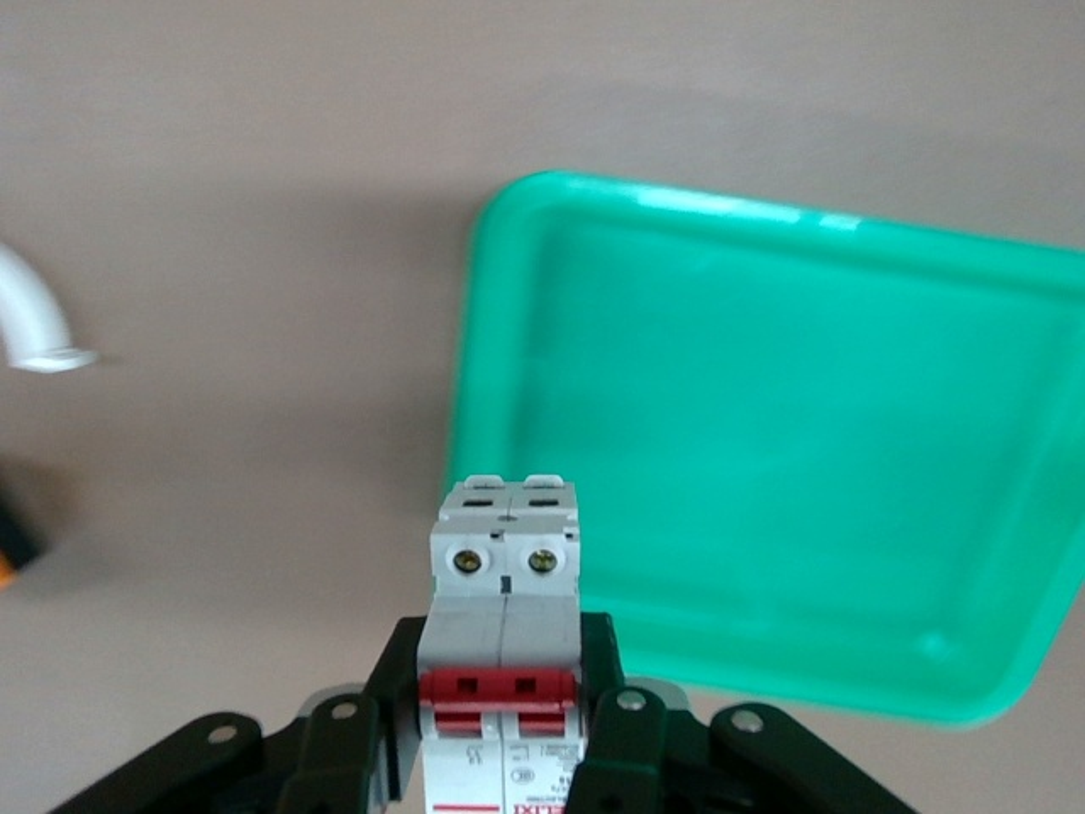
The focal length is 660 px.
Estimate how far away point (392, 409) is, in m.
0.358
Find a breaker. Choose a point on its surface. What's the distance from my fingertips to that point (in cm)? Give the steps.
Where the fingertips would meet: pixel (503, 648), depth ≈ 16.4 cm
Breaker: pixel (499, 648), depth ≈ 13.4 cm
Ahead = object depth - fingertip depth = 13.4 - 16.4 = -3.0 cm
Right of the fingertips ≈ 0.1 cm
Down from the fingertips ≈ -1.1 cm
Straight-line distance = √(ahead² + right² + down²) = √((-3.0)² + 0.1² + (-1.1)²) = 3.2 cm
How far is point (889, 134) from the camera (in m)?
0.298
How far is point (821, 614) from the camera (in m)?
0.382
